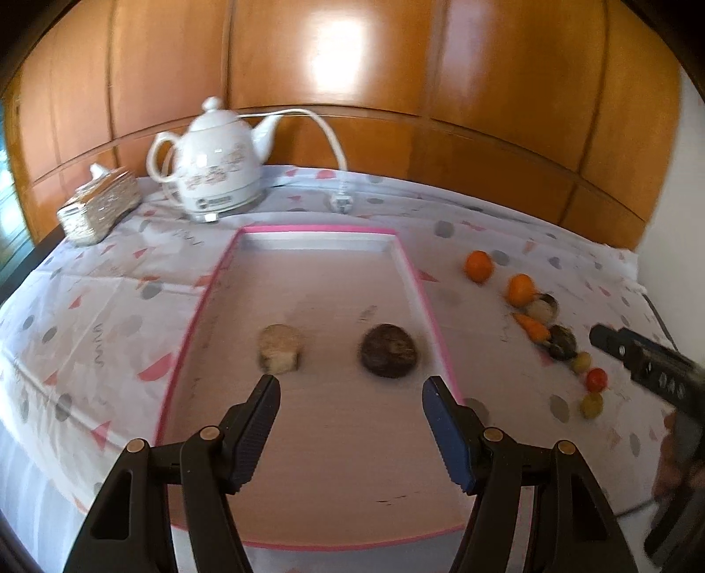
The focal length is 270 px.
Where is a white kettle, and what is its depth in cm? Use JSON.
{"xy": [218, 176], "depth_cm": 32.1}
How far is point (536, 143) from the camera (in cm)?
37.2
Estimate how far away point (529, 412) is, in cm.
18.1
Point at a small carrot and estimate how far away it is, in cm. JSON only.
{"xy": [533, 326], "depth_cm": 24.5}
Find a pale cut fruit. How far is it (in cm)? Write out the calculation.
Location: (280, 347)
Endpoints: (280, 324), (280, 374)
Apparent span = 374 - 324 = 50 px
Physical span ≈ 3.6 cm
Depth = focal length × physical span / apparent span = 270 × 3.6 / 50 = 19.4 cm
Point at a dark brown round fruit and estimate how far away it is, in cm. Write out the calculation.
Location: (388, 351)
Endpoints: (359, 345), (418, 357)
Apparent span = √((418 - 359)² + (357 - 345)²) = 60 px
Physical span ≈ 4.4 cm
Depth = focal length × physical span / apparent span = 270 × 4.4 / 60 = 19.8 cm
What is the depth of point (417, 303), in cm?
23.2
